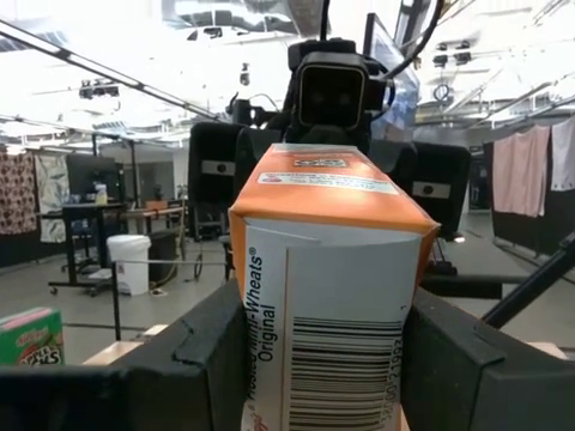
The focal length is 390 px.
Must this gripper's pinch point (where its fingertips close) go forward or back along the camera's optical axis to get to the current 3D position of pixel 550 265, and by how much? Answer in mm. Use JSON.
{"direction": "forward", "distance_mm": 392}

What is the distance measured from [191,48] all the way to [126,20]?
129.9cm

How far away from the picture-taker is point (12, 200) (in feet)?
16.70

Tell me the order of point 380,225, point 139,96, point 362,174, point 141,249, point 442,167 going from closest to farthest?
point 380,225 < point 362,174 < point 442,167 < point 141,249 < point 139,96

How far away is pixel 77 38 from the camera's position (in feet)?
12.41

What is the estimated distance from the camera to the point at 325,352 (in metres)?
0.08

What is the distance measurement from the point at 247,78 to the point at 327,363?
5.17m

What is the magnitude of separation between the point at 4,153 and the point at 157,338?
20.493ft

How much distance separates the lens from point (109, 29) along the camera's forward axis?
3.66 metres

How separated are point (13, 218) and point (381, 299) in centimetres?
622.4

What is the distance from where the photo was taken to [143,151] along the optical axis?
5.16m

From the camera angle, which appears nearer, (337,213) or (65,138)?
(337,213)

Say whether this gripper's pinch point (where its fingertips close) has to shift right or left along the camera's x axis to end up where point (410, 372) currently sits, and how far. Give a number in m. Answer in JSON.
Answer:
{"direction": "right", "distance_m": 0.019}

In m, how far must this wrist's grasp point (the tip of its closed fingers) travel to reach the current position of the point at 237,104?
1.06

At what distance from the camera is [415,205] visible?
88mm

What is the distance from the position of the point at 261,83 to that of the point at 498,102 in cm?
286.0

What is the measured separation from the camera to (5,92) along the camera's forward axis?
4.91 m

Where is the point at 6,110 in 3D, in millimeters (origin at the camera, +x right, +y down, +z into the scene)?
(-3702, -1382, 5016)

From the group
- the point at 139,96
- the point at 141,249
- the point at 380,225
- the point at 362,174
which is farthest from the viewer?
the point at 139,96

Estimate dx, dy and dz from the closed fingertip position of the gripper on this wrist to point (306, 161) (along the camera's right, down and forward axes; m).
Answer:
(-0.003, -0.036, 0.006)

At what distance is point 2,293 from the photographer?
4046 mm

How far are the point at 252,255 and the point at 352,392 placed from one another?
1.50 inches

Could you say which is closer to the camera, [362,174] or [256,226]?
[256,226]

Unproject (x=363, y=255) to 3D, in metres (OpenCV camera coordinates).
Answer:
(0.015, 0.008, 0.079)

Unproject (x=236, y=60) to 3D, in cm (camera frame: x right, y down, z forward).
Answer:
(-63.8, -194.3, 485.8)

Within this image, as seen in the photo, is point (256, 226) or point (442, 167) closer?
point (256, 226)

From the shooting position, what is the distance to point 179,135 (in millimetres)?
5268
